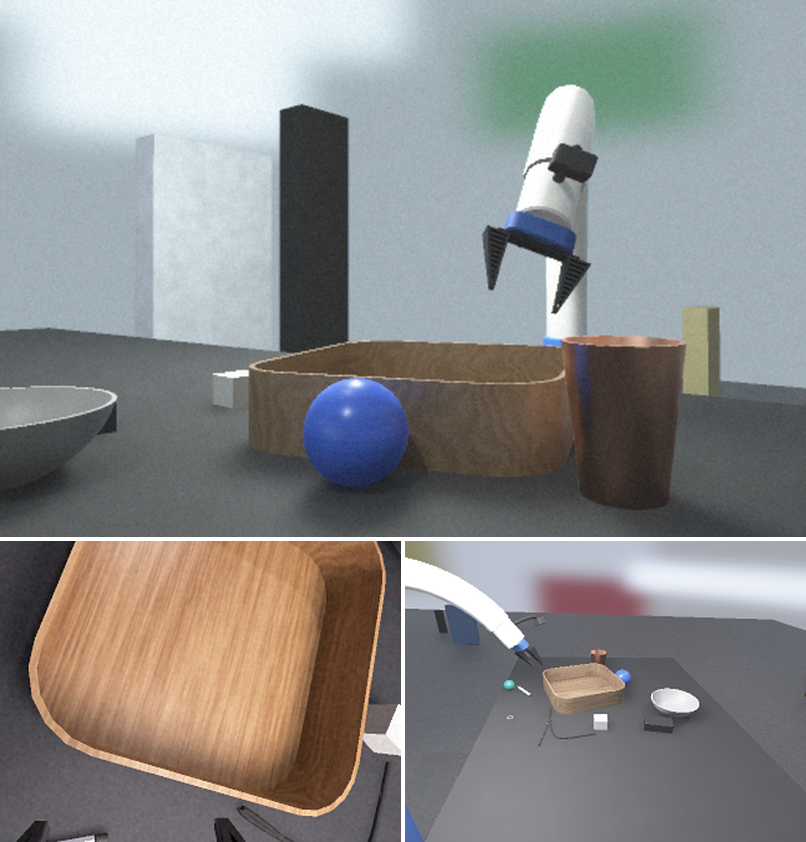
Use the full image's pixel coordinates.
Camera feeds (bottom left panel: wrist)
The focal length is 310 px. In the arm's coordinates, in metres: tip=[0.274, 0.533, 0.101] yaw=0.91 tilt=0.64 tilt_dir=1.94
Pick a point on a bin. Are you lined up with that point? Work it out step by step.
Bin: pixel (216, 625)
Going straight down, the gripper lands at: (89, 775)
Gap right in the picture ≈ 0.110 m
Gap up in the picture ≈ 0.122 m
Picture right, in the arm's axes = (cos(yaw), sin(yaw)) = (cos(0.91), sin(0.91)) = (0.614, 0.790)
Picture up, in the arm's axes = (-sin(yaw), cos(yaw)) = (-0.790, 0.614)
Move = gap right * picture right + gap up * picture up = 0.110 * (0.614, 0.790) + 0.122 * (-0.790, 0.614) = (-0.029, 0.162) m
Target = tip + move = (0.274, 0.533) + (-0.029, 0.162) = (0.245, 0.695) m
Distance to move = sqrt((-0.029)^2 + 0.162^2) = 0.165 m
Lined up (within 0.02 m)? 0.165 >= 0.02, so no
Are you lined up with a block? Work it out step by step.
Block: pixel (389, 729)
Going straight down, the gripper lands at: (89, 775)
Gap right in the picture ≈ 0.286 m
Gap up in the picture ≈ 0.025 m
Picture right, in the arm's axes = (cos(yaw), sin(yaw)) = (cos(0.91), sin(0.91)) = (0.614, 0.790)
Picture up, in the arm's axes = (-sin(yaw), cos(yaw)) = (-0.790, 0.614)
Move = gap right * picture right + gap up * picture up = 0.286 * (0.614, 0.790) + 0.025 * (-0.790, 0.614) = (0.156, 0.241) m
Target = tip + move = (0.274, 0.533) + (0.156, 0.241) = (0.430, 0.774) m
Distance to move = sqrt(0.156^2 + 0.241^2) = 0.287 m
Lined up (within 0.02 m)? 0.287 >= 0.02, so no
